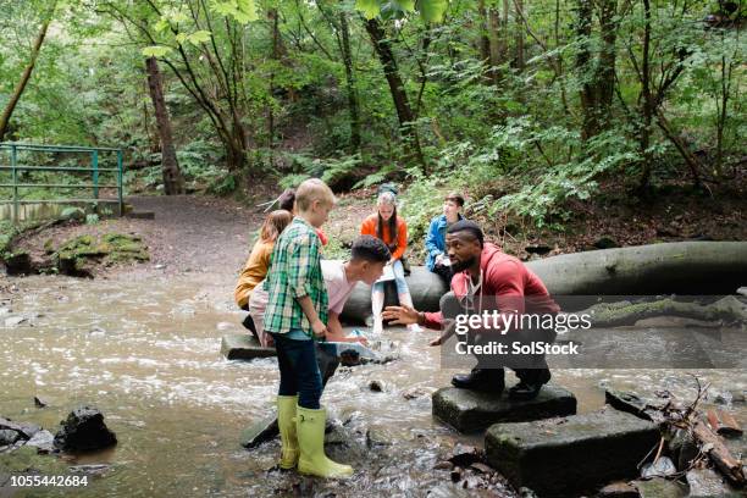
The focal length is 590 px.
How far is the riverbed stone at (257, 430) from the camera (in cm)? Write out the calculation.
Endpoints: (241, 445), (277, 422)
Real size ≈ 29.5 cm
Size in pixels = √((277 − 241)² + (445 − 422)²) = 43 px
Distance = focal length × real size / size in pixels = 590 × 29.5 / 43 = 404.8 cm
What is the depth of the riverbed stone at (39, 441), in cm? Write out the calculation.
Endpoints: (26, 442), (54, 442)
Real size ≈ 19.0 cm
Size in pixels = 54 − 26 = 28 px
Distance = focal length × real size / size in pixels = 590 × 19.0 / 28 = 400.4 cm
